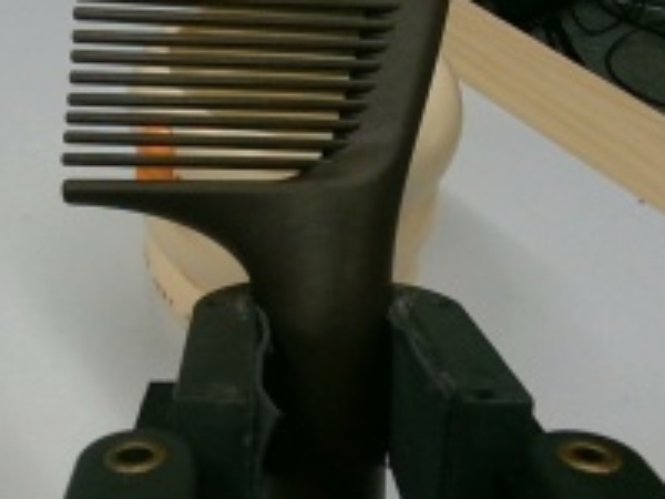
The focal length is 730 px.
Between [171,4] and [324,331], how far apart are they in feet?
0.155

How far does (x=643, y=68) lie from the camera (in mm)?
1638

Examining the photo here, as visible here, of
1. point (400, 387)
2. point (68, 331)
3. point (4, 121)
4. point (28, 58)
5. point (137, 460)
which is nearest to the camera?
point (137, 460)

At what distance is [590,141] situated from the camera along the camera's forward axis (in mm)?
404

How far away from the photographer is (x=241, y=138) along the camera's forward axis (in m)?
0.097

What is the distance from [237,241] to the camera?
9.5 cm

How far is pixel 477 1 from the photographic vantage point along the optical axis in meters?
1.659

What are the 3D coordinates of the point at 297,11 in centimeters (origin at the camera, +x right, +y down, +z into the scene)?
(-0.5, -3.1, 9.8)

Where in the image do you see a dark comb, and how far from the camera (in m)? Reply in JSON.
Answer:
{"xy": [314, 154], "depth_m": 0.098}

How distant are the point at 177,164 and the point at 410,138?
3.1 centimetres

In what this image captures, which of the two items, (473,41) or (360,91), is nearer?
(360,91)

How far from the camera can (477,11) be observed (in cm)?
49.1

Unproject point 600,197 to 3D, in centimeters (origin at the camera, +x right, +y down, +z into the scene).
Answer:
(11.9, -2.2, 34.0)

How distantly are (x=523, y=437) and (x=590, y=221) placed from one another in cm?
27.2

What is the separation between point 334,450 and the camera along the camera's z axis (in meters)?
0.093

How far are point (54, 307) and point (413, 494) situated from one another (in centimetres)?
21.7

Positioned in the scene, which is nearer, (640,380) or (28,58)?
(640,380)

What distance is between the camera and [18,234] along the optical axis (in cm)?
29.1
